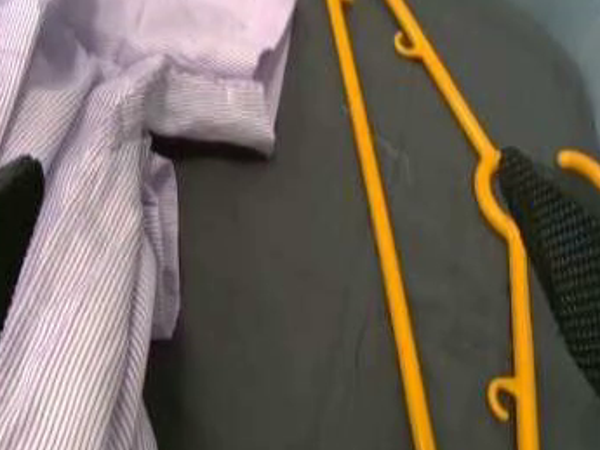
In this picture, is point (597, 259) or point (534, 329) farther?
point (534, 329)

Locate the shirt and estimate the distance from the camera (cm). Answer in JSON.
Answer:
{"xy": [4, 105], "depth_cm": 22.0}

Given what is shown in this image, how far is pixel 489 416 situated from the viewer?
13.62 inches

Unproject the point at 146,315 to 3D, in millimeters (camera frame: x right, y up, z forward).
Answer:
(-60, -26, 217)

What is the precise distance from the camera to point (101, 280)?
0.206 metres

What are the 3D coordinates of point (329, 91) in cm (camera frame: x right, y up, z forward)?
(2.1, 7.5, 42.4)

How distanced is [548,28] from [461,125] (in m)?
0.210

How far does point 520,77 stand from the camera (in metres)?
0.497

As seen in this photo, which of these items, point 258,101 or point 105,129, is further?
point 258,101

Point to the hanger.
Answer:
(435,261)

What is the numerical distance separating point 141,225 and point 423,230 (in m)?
0.214

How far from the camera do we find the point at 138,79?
29.3 cm

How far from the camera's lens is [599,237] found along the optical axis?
0.098 meters

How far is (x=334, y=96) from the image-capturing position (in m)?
0.422

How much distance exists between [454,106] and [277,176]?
15.3 centimetres

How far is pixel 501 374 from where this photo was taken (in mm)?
360

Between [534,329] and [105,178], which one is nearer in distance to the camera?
[105,178]

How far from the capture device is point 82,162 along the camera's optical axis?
235 millimetres

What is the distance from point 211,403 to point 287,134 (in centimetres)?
15.6
